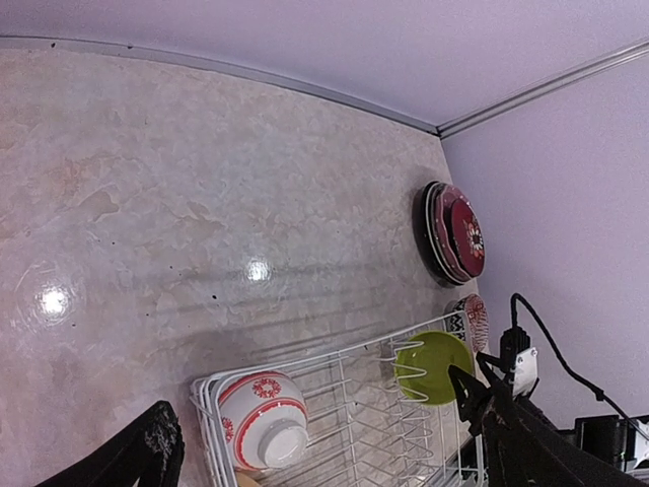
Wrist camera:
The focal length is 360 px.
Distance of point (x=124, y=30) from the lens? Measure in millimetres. Point (x=124, y=30) sits about 346 millimetres away.
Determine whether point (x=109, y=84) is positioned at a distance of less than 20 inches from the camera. yes
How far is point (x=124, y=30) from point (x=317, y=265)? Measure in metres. I'd say 0.407 metres.
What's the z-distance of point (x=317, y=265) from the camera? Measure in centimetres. 48.2 centimetres or so.
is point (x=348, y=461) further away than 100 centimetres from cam no
